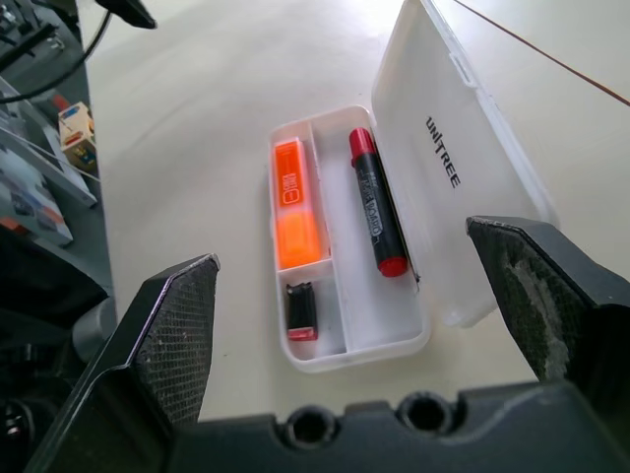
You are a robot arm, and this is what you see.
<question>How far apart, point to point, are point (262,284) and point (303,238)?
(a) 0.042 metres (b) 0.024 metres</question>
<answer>(a) 0.042 metres</answer>
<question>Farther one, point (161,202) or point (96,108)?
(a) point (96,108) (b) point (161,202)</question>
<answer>(a) point (96,108)</answer>
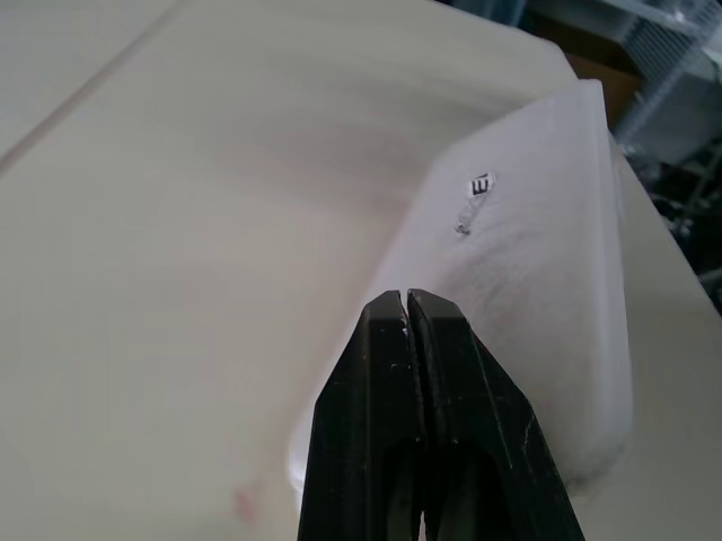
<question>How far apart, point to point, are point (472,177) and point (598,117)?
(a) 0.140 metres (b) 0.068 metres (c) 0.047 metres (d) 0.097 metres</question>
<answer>(c) 0.047 metres</answer>
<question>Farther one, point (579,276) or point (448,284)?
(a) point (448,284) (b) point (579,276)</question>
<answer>(a) point (448,284)</answer>
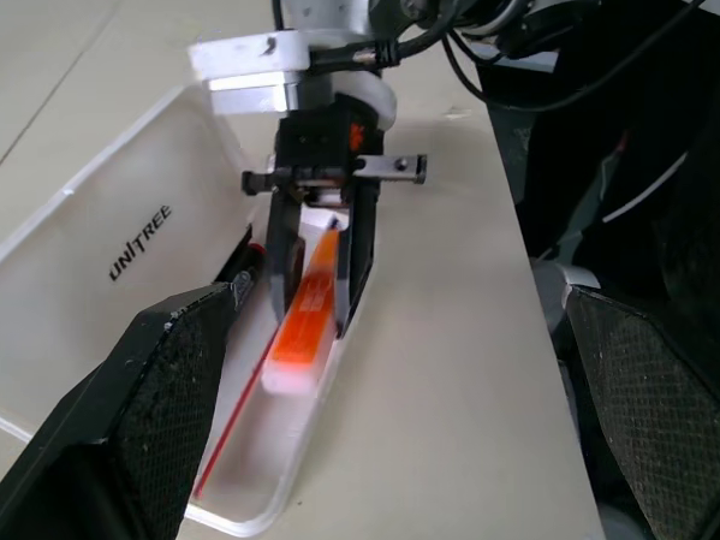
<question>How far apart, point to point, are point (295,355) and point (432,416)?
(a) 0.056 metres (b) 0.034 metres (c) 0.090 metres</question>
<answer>(c) 0.090 metres</answer>
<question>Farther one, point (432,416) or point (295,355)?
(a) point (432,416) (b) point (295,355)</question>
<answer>(a) point (432,416)</answer>
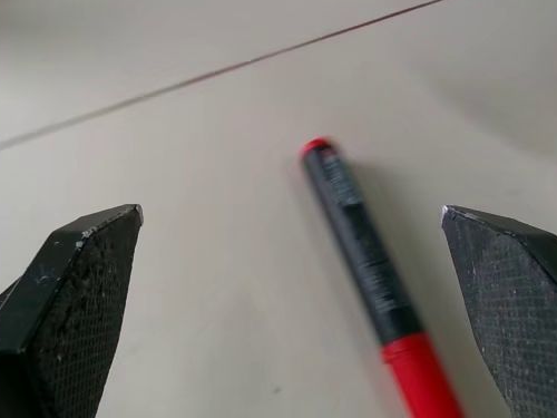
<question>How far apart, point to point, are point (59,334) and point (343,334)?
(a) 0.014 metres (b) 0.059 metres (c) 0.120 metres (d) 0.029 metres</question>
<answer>(c) 0.120 metres</answer>
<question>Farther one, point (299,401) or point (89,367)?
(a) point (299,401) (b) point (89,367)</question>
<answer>(a) point (299,401)</answer>
